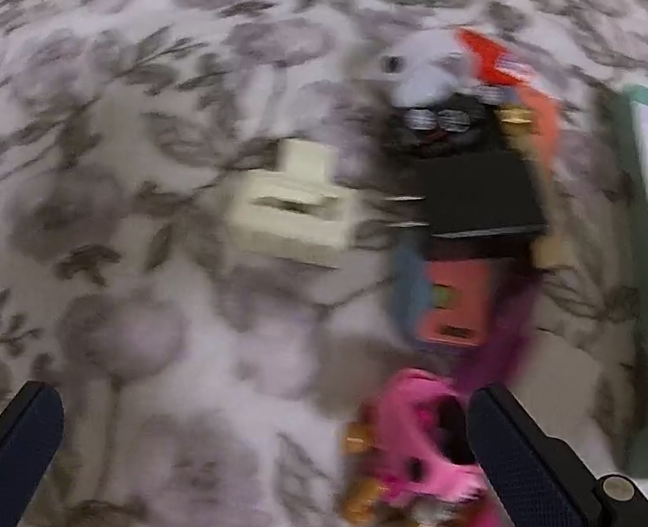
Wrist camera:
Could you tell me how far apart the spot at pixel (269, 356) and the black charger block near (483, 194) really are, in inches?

4.5

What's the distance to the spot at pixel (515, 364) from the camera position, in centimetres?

20.4

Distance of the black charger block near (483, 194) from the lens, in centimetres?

19.0

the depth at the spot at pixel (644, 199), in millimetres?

220

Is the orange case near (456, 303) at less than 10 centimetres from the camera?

No.

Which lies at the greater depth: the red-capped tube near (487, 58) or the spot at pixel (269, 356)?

red-capped tube near (487, 58)

